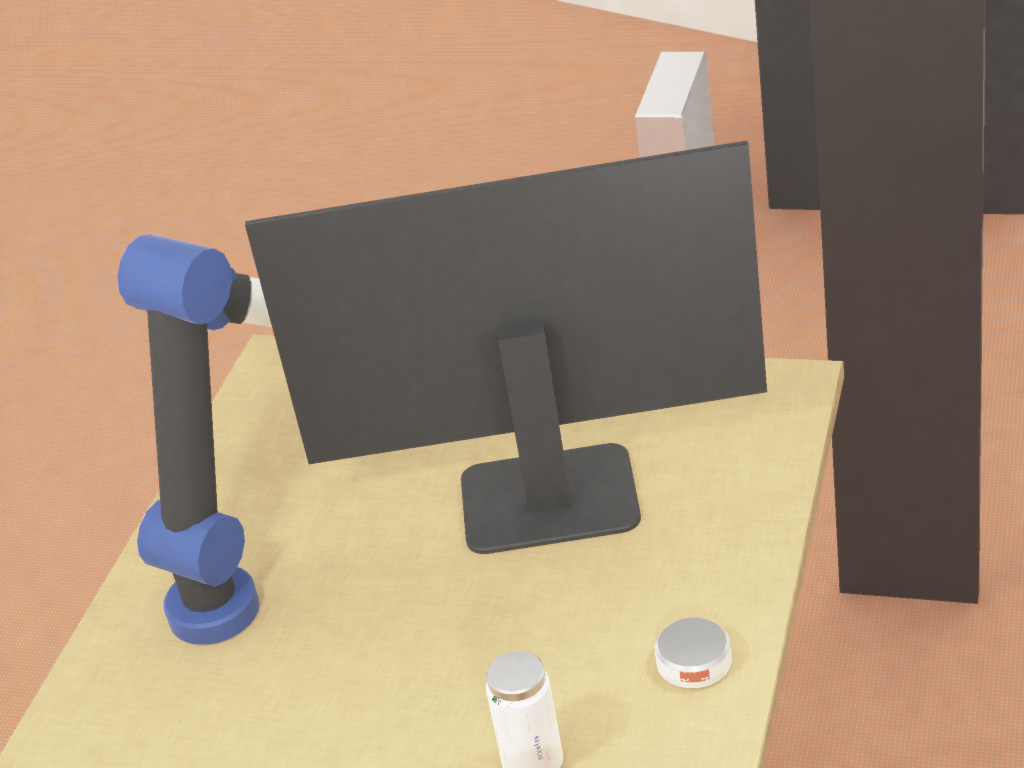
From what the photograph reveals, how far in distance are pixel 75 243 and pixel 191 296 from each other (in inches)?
116.45

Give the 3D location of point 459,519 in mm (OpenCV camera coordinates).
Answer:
(-67, 172, 2413)

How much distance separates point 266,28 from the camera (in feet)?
18.990

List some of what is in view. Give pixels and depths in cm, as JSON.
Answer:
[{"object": "can", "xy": [693, 653], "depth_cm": 212.3}, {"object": "jar", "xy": [523, 712], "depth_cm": 197.8}]

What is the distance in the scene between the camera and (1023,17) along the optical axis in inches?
162.53

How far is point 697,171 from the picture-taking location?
2.141 meters

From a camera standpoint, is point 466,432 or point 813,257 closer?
point 466,432

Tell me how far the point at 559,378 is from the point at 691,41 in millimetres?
3217

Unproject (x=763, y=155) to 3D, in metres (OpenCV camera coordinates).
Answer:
(0.635, -0.577, 4.803)

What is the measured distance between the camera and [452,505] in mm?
2437

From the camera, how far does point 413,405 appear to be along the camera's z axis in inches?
90.85

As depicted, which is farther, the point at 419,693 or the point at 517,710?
the point at 419,693

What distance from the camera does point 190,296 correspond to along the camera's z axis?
2093 millimetres

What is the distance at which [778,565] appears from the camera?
226.6cm

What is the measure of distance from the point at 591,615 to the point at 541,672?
0.271 m

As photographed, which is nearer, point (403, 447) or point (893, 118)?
point (403, 447)

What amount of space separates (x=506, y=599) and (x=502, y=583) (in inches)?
1.14

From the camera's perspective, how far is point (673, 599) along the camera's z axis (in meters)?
2.245
